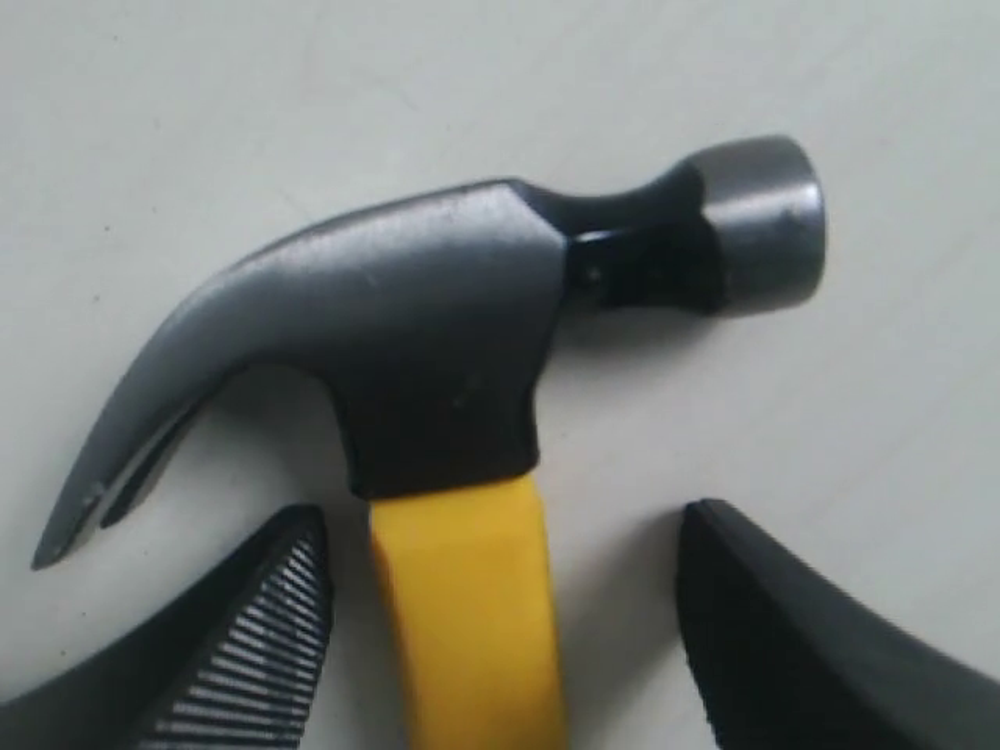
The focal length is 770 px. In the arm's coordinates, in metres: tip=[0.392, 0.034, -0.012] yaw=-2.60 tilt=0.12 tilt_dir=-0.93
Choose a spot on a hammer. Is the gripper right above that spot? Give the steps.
Hammer: pixel (422, 303)
Going straight down, the gripper lands at: (507, 562)
Offset right in the picture ~ -0.012 m
Offset up in the picture ~ 0.044 m
Picture right, in the arm's axes = (cos(yaw), sin(yaw)) = (cos(-2.60), sin(-2.60)) = (-0.857, -0.516)
Picture up, in the arm's axes = (-sin(yaw), cos(yaw)) = (0.516, -0.857)
Move = offset right * picture right + offset up * picture up = -0.012 * (-0.857, -0.516) + 0.044 * (0.516, -0.857) = (0.033, -0.032) m
Goal = tip + move = (0.392, 0.034) + (0.033, -0.032) = (0.425, 0.002) m
Distance to move = sqrt(0.033**2 + (-0.032)**2) = 0.046 m
Lined up (within 0.02 m)? 0.046 >= 0.02, so no
